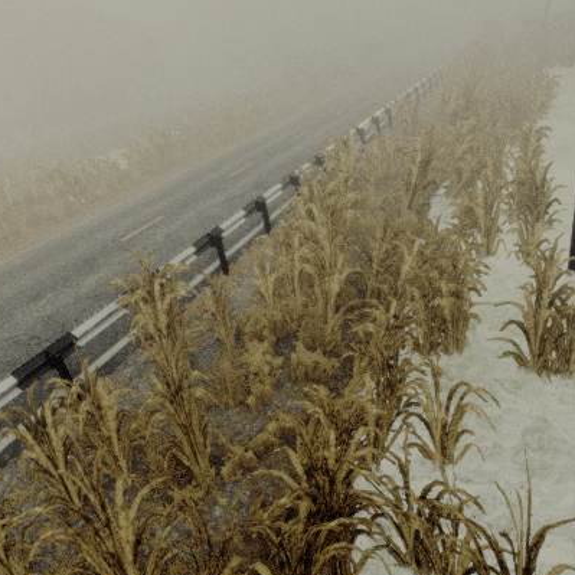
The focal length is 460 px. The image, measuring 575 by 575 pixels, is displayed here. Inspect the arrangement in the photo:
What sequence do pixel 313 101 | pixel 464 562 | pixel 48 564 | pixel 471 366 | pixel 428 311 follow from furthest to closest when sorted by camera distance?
pixel 313 101
pixel 471 366
pixel 428 311
pixel 48 564
pixel 464 562

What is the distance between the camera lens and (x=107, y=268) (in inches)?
406

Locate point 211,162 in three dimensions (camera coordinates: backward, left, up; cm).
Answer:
(-2033, 348, 565)

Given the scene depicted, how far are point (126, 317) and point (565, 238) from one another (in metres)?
8.92

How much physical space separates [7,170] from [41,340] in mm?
21062

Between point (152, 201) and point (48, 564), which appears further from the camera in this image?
point (152, 201)

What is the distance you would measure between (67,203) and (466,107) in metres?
15.0

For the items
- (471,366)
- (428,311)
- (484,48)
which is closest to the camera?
(428,311)

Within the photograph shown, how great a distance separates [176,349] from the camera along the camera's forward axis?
20.2 feet

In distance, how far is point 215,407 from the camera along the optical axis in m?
5.91

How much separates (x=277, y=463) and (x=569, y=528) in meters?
2.77

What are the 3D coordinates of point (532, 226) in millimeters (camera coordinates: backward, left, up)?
(-8065, -4101, 1038)

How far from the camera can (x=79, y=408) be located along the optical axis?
423cm

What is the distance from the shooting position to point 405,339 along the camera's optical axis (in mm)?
5377

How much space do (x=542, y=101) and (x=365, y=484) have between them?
18664 millimetres

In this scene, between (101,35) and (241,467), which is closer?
(241,467)

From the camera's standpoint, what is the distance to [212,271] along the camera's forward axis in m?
9.45

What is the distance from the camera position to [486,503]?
4816mm

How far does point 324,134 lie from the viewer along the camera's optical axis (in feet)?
67.5

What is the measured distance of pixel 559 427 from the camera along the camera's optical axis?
554 centimetres

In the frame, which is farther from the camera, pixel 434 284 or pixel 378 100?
pixel 378 100
